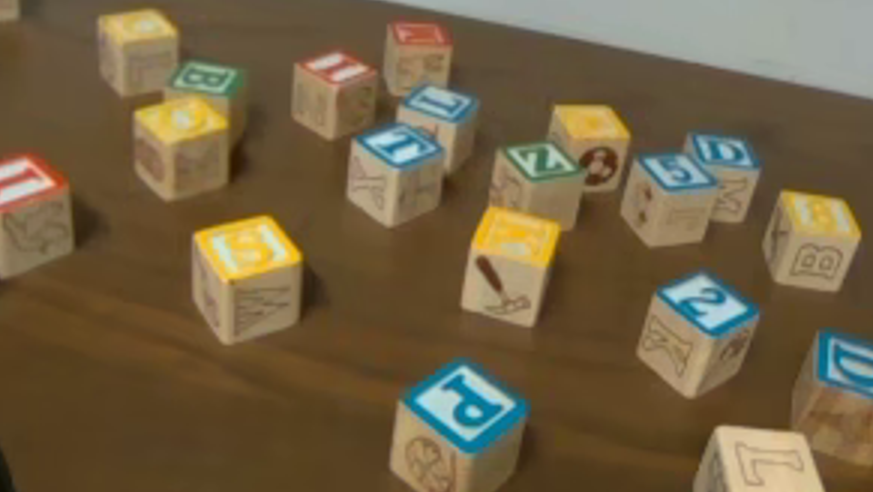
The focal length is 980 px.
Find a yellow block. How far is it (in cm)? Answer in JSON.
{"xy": [250, 247], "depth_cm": 34.5}
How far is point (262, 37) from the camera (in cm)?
55.6
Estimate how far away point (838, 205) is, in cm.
43.5
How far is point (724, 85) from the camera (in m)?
0.61
